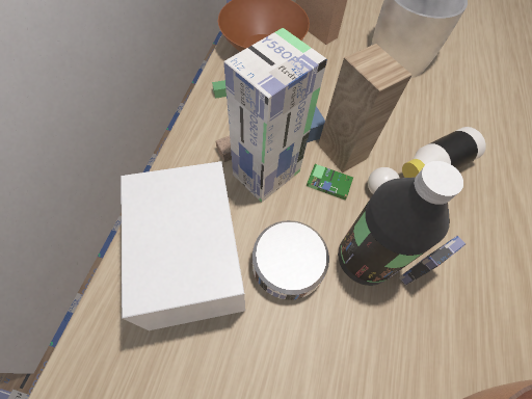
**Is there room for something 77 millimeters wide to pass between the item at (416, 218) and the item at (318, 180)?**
nope

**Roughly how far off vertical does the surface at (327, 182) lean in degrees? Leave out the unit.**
90

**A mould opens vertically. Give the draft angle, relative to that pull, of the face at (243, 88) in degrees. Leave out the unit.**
0

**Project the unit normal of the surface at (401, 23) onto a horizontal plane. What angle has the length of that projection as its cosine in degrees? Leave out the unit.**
1

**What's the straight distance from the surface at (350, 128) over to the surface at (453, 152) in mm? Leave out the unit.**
144

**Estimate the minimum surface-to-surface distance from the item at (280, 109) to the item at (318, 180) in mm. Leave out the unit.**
15

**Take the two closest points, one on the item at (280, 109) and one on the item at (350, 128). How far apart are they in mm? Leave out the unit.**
49

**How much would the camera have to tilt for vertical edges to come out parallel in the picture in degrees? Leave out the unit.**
62

